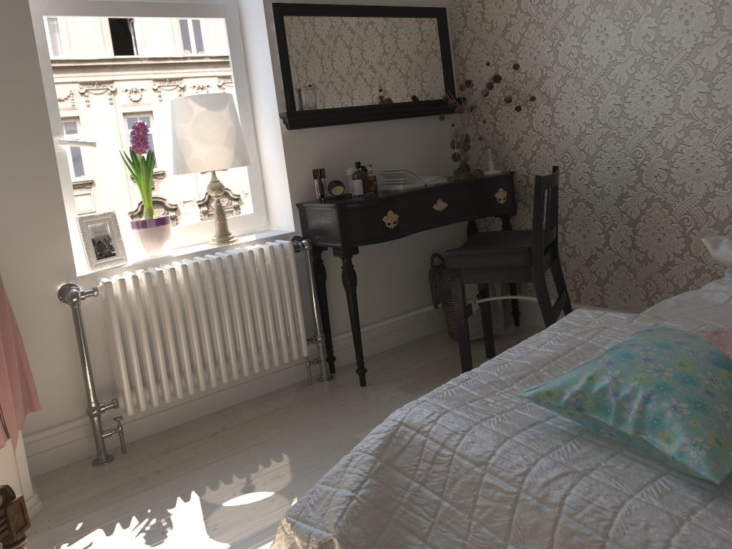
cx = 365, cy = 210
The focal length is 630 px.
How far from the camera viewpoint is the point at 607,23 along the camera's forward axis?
2.71 meters

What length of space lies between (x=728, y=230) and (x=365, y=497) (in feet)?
6.33

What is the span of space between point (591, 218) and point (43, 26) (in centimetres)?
251

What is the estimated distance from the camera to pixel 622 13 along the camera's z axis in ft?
8.68

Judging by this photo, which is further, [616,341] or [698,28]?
[698,28]

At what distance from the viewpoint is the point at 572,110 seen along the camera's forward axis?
2.92 metres

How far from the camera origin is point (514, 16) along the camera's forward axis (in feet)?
10.2

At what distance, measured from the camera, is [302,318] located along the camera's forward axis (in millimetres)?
2774

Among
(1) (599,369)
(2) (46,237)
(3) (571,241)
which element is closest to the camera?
(1) (599,369)

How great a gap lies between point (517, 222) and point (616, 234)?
57cm

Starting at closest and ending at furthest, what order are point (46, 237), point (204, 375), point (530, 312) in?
point (46, 237) → point (204, 375) → point (530, 312)

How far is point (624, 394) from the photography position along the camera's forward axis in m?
1.02

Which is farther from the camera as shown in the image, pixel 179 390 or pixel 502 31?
pixel 502 31

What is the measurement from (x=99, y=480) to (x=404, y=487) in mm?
1499

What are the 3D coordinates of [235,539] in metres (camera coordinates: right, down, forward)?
(-0.37, 0.92, 1.77)

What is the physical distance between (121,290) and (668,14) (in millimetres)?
2364

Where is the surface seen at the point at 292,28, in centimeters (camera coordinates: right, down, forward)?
(-34, -84, 291)

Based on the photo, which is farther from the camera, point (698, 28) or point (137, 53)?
point (137, 53)

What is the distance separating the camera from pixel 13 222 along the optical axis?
7.46 ft

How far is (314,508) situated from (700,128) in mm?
2058

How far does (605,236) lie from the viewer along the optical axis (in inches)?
114

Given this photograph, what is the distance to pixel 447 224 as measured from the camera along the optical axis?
9.75ft

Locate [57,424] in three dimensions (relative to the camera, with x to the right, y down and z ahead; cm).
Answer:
(-116, 80, 237)
